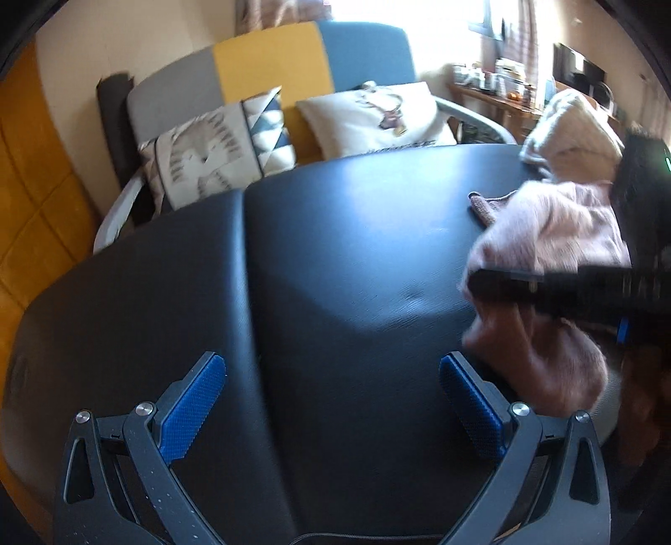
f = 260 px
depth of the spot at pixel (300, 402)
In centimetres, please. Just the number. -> 20.6
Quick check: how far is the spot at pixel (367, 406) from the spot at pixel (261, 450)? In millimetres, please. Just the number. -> 99
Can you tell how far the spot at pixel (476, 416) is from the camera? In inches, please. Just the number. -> 3.0
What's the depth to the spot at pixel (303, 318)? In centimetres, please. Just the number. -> 25.9
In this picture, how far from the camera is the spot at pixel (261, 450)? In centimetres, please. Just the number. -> 18.2
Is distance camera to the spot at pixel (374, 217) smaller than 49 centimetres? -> Yes.
